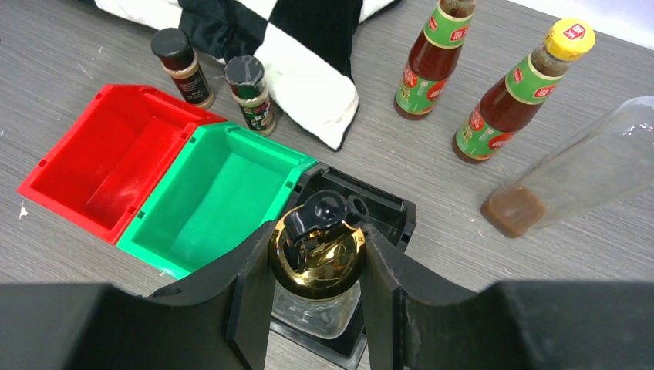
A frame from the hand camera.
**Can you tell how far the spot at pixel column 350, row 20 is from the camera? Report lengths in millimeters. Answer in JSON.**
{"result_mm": 410}

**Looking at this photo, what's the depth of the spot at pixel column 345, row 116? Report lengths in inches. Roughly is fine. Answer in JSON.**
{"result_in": 16}

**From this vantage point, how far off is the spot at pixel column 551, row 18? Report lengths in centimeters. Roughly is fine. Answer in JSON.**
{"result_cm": 51}

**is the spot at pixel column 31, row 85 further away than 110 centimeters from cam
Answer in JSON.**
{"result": false}

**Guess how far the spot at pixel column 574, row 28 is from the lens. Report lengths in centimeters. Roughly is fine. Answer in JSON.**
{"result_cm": 25}

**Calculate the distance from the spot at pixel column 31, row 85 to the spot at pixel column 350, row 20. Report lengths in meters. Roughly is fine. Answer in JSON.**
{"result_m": 0.44}

